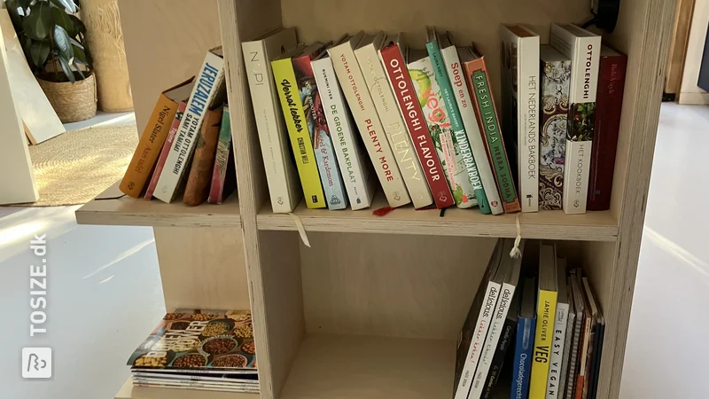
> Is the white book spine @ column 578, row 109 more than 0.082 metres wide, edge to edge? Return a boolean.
False
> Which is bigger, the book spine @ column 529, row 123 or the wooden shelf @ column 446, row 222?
The wooden shelf is the larger one.
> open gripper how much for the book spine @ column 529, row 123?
Approximately 0.03 metres.
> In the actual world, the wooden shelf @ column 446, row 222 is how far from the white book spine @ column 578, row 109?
About 0.25 metres, straight-line.
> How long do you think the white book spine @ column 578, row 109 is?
Somewhere around 0.26 metres.
